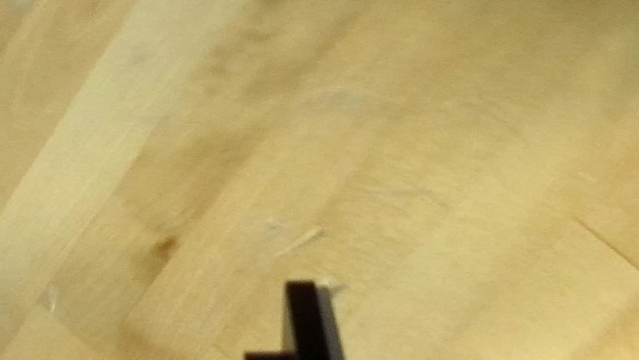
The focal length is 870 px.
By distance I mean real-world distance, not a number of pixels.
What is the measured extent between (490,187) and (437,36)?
45 millimetres

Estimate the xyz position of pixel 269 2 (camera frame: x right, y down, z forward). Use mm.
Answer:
(-15, -51, 255)

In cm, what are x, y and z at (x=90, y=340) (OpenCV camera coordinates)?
(-7.9, 5.5, 28.7)

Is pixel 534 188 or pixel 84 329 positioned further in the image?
pixel 84 329

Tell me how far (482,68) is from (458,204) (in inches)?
1.52

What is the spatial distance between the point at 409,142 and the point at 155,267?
0.298ft

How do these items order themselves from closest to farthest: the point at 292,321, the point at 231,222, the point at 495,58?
the point at 292,321, the point at 495,58, the point at 231,222

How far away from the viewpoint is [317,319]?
5.17 inches

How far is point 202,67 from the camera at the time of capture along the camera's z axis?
0.859 ft

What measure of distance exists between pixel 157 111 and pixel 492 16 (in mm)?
101

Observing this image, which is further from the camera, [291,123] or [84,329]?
[84,329]

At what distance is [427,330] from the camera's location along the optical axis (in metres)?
0.27

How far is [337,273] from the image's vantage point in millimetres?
266

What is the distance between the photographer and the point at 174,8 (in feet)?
0.85

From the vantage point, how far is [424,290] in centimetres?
26.2

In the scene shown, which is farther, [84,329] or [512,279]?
[84,329]

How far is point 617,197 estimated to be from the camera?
0.814 feet

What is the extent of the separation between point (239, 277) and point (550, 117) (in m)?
0.10

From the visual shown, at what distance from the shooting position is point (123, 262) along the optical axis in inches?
10.98

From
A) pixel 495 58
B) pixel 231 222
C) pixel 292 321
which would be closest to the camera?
pixel 292 321

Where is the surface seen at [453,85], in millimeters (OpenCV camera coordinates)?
(37, -26, 250)

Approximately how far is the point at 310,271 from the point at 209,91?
6.3 cm

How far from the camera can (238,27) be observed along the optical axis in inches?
10.15
